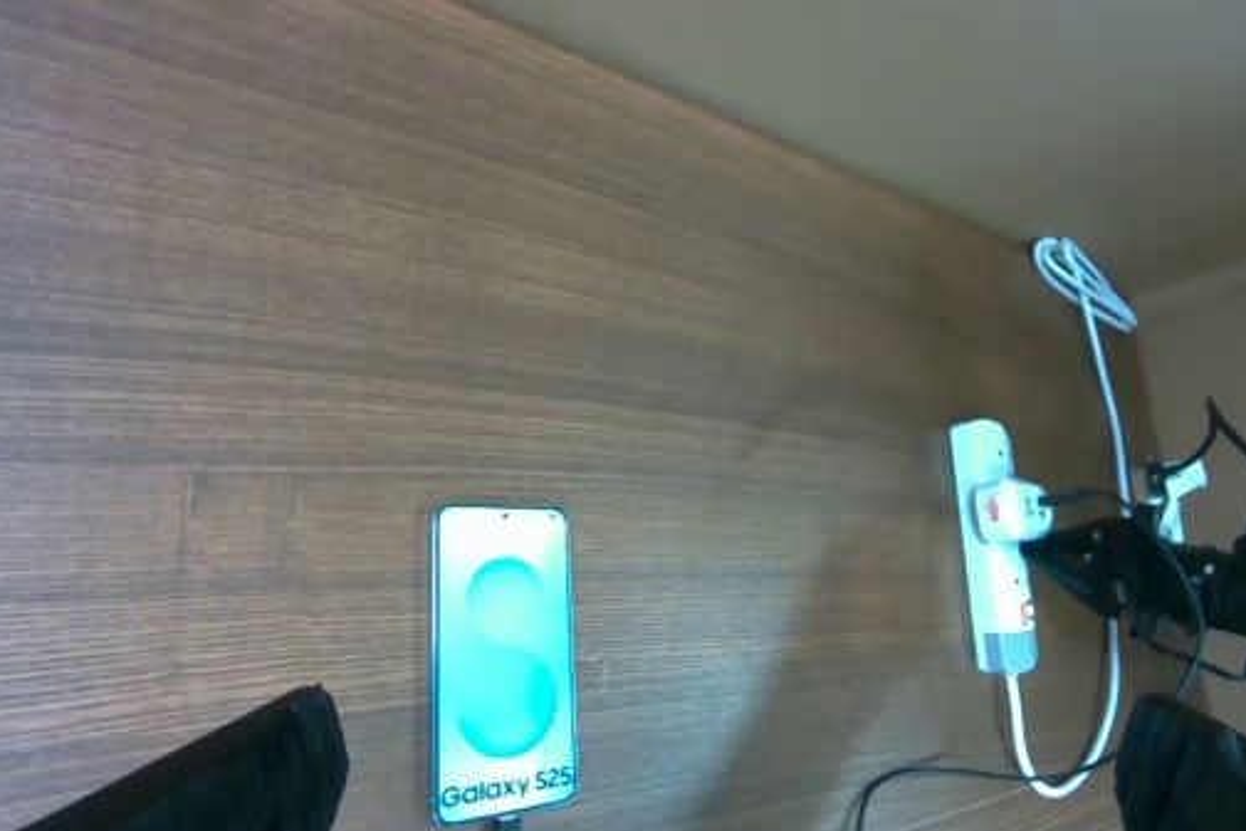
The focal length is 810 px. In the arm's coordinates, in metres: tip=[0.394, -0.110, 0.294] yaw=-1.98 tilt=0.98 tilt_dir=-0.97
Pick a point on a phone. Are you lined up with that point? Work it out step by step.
Phone: at (503, 678)
Spot straight below the gripper: (268, 711)
Gap right in the image ≈ 0.096 m
Gap up in the image ≈ 0.017 m
Image right, in the arm's axes = (cos(yaw), sin(yaw)) = (cos(-1.98), sin(-1.98)) = (-0.398, -0.917)
Image up, in the arm's axes = (-sin(yaw), cos(yaw)) = (0.917, -0.398)
Move = gap right * image right + gap up * image up = 0.096 * (-0.398, -0.917) + 0.017 * (0.917, -0.398) = (-0.023, -0.095) m
Target = tip + move = (0.394, -0.110) + (-0.023, -0.095) = (0.371, -0.205) m
Length of the move = sqrt((-0.023)^2 + (-0.095)^2) = 0.098 m
Lined up (within 0.02 m)? 0.098 >= 0.02, so no
